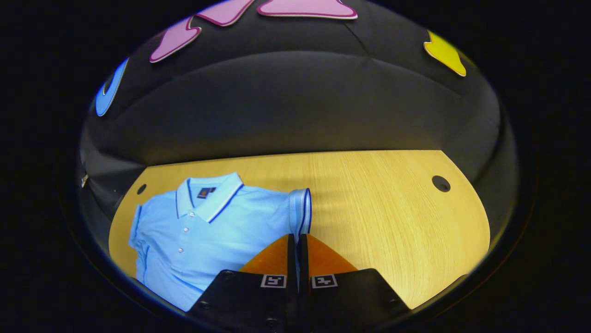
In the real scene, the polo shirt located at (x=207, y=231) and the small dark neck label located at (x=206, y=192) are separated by 10 centimetres, point to point.
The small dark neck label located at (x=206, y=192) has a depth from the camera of 26 centimetres.
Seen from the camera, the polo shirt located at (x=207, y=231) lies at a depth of 19 centimetres.
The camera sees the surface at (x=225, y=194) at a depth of 24 centimetres.
